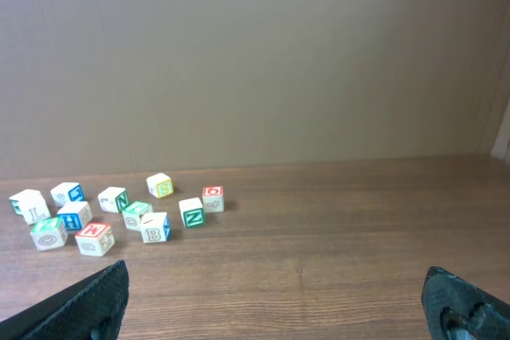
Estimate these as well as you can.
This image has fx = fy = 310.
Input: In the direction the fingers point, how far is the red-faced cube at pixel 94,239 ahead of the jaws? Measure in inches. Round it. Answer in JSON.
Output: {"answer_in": 9}
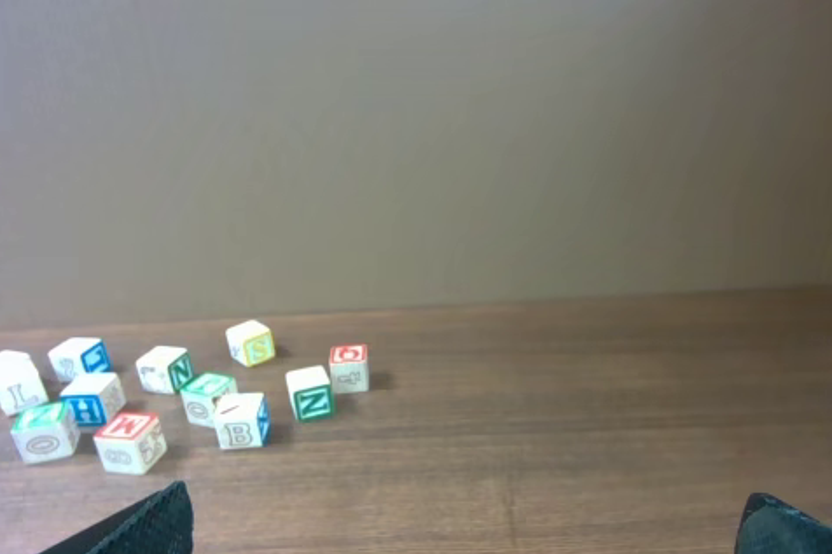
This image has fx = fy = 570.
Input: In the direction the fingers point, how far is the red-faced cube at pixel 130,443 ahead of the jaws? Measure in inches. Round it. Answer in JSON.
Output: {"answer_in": 9}
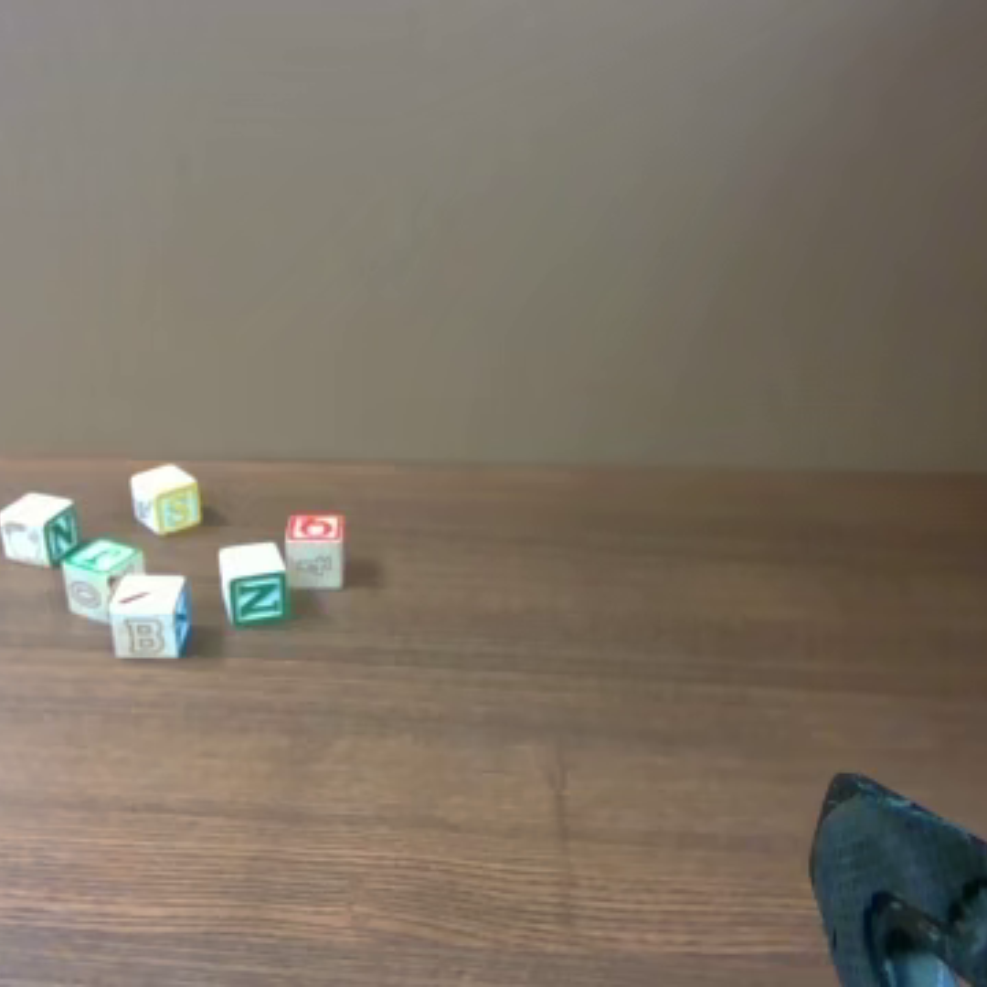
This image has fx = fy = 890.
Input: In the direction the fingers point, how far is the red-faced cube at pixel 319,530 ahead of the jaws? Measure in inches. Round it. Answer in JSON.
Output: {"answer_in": 14}
